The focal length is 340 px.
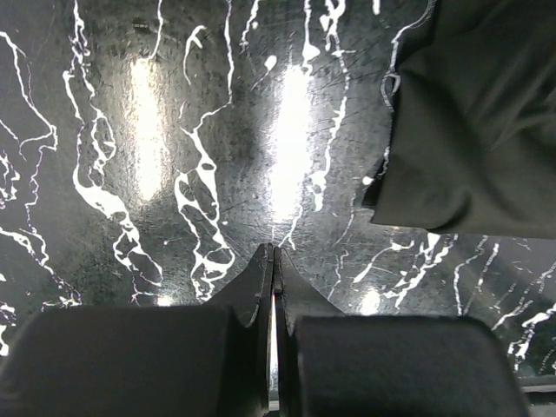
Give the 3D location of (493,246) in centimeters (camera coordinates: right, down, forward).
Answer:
(15.8, 2.6, 24.8)

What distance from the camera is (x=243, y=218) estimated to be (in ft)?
0.693

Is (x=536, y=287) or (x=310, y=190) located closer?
(x=310, y=190)

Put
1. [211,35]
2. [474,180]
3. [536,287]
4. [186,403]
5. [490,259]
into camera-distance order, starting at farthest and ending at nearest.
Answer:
1. [536,287]
2. [490,259]
3. [474,180]
4. [211,35]
5. [186,403]

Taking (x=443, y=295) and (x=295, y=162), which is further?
(x=443, y=295)

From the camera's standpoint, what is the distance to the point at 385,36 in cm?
17.5

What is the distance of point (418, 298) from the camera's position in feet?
0.860

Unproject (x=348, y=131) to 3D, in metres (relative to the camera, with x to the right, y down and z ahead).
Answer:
(0.040, -0.046, 0.195)

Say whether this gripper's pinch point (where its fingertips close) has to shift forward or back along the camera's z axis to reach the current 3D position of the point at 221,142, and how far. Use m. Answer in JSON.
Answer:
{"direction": "forward", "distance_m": 0.039}

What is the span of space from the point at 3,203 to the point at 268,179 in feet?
0.490

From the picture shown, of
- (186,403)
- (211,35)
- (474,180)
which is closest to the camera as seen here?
(186,403)

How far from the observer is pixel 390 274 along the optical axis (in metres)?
0.247

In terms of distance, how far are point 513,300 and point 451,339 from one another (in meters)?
0.309

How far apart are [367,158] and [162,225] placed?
131mm

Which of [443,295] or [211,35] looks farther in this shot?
[443,295]

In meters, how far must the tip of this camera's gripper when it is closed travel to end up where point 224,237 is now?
0.074

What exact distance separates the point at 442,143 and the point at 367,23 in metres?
0.074

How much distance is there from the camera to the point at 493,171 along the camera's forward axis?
185 mm

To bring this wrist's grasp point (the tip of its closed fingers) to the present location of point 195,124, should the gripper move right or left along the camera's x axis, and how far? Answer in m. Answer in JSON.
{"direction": "left", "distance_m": 0.043}

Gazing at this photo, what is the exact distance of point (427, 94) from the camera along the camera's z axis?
180mm

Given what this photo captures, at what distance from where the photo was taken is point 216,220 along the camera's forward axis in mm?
209

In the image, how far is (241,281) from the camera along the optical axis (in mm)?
102

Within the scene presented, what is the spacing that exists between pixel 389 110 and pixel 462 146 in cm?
4.4

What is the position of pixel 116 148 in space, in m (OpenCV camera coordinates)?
(-0.088, -0.034, 0.182)

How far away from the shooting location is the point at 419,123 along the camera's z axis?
185 millimetres

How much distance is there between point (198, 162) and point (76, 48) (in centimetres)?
7.8

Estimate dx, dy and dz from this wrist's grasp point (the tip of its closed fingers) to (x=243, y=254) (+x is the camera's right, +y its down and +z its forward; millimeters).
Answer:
(-22, 9, 74)
